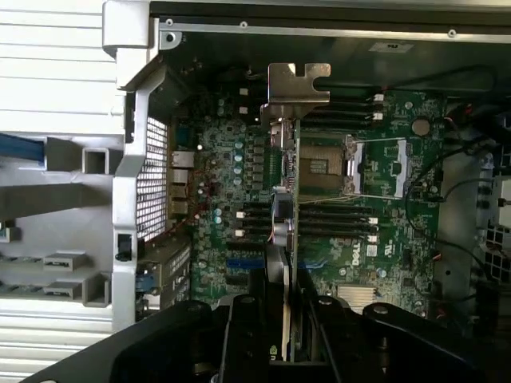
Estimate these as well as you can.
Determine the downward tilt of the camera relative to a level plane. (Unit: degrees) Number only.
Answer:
87
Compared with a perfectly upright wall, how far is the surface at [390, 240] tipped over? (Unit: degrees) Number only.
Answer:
90
